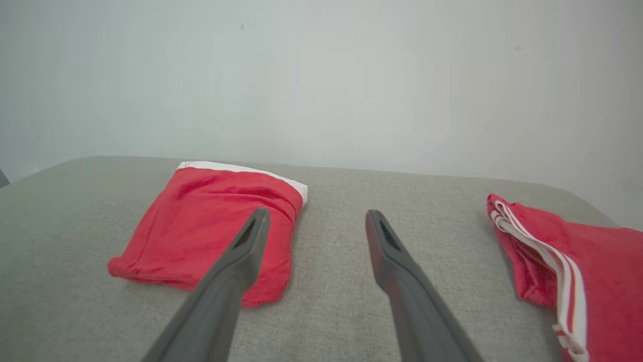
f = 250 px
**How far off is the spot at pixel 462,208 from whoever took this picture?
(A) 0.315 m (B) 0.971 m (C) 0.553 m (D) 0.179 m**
A

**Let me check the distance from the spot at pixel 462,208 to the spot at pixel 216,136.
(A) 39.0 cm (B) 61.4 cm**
B

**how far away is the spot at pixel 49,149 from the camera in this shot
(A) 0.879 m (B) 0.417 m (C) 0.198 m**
A

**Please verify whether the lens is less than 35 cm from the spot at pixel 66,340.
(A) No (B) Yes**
B

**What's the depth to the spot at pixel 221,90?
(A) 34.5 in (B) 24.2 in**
B

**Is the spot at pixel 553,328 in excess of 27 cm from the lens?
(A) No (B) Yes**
A

